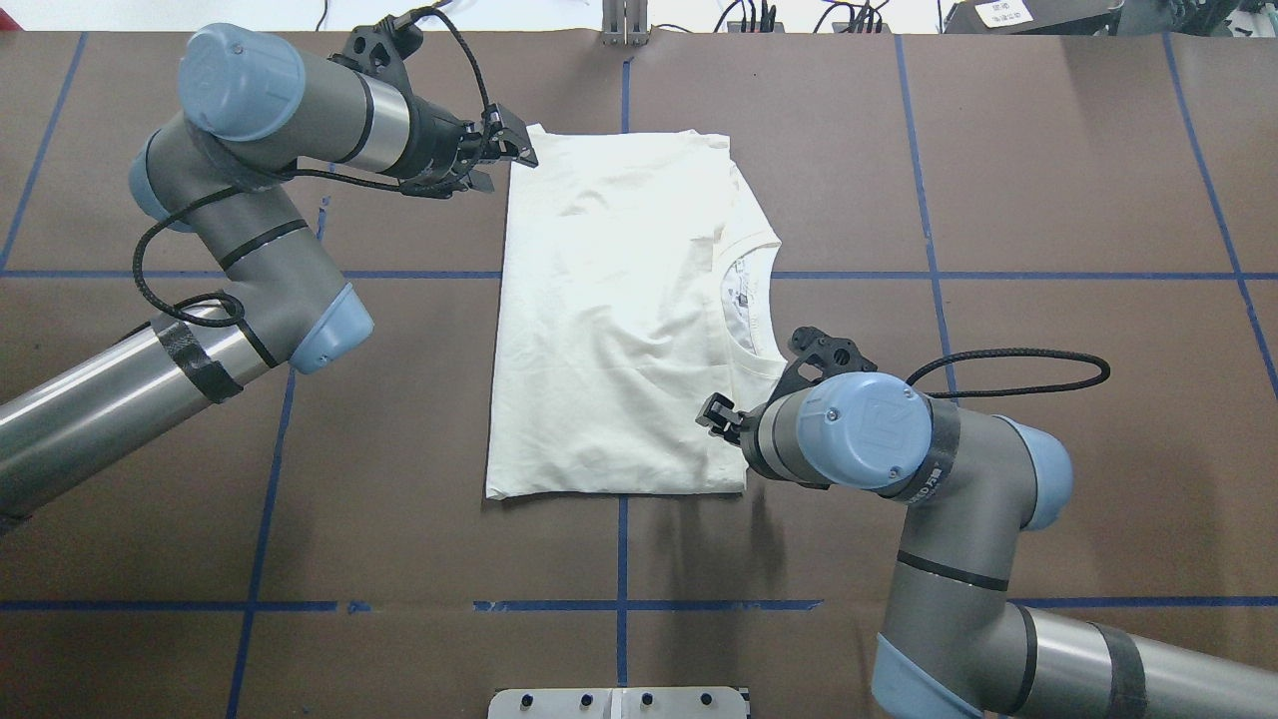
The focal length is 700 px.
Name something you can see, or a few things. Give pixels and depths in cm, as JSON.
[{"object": "aluminium frame post", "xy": [624, 22], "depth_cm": 99.0}]
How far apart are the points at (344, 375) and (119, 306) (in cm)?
30.6
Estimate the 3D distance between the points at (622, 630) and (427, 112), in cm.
54.9
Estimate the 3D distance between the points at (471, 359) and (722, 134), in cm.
45.9
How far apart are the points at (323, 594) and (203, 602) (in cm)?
12.7
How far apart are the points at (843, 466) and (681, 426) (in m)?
0.371
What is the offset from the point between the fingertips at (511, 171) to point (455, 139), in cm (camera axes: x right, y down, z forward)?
-2.6, 0.6, -13.0
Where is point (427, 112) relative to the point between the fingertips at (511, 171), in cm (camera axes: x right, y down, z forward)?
-4.4, -0.9, -15.6
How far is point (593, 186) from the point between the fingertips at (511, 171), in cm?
17.7
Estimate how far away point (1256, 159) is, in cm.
97.3
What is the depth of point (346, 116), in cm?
52.9
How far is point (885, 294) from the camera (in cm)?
89.2
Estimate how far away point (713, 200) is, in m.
0.903
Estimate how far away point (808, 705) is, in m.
0.723
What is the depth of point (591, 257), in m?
0.889
